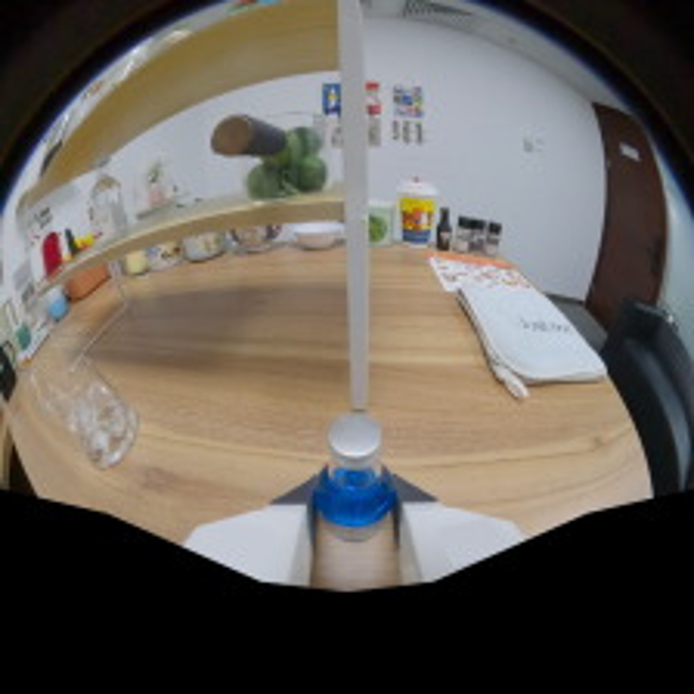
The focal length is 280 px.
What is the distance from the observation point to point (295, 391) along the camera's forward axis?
0.24 meters

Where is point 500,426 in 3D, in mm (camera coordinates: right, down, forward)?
(130, 66, 197)

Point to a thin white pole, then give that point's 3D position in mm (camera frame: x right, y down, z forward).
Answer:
(354, 233), at (4, -58, 127)

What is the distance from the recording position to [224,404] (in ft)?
0.74

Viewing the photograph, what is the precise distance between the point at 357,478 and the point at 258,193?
0.514ft

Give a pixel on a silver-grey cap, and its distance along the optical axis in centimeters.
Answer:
(354, 438), 8.8 centimeters

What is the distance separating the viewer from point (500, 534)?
0.06m

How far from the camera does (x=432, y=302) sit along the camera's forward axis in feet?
1.19

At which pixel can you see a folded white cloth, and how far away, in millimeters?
[534,333], 270 millimeters

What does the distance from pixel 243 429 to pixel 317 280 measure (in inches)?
11.30

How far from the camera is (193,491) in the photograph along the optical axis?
15.6 cm

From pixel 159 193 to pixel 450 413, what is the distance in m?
1.71

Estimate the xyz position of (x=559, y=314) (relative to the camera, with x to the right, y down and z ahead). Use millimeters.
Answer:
(321, -52, 313)

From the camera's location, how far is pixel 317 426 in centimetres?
20.8

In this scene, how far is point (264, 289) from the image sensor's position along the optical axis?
15.98 inches

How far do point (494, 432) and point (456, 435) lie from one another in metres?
0.03

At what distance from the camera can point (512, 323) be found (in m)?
0.28

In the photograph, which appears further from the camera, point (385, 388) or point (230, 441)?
point (385, 388)

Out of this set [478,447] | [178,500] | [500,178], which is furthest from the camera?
[500,178]

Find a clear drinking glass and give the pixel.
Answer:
(88, 410)

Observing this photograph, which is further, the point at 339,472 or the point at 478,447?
the point at 478,447
